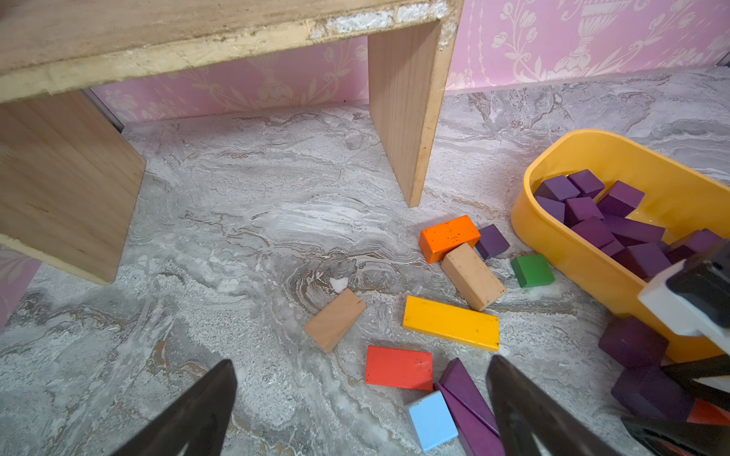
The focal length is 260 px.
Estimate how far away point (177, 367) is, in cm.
25.6
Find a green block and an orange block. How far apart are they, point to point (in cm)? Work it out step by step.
Green block: at (530, 266), depth ≈ 27.7 cm
Orange block: at (445, 236), depth ≈ 28.4 cm
Gap across the image ≈ 9.5 cm
Depth gap = 28.4 - 27.7 = 0.7 cm
Total distance = √(gap across the image² + depth gap²) = √(9.5² + 0.7²) = 9.5 cm
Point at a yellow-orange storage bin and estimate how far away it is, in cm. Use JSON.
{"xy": [612, 154], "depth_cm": 30.8}
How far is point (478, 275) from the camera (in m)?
0.26
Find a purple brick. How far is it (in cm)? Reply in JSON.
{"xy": [619, 201], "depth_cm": 29.5}
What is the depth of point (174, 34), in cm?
15.0
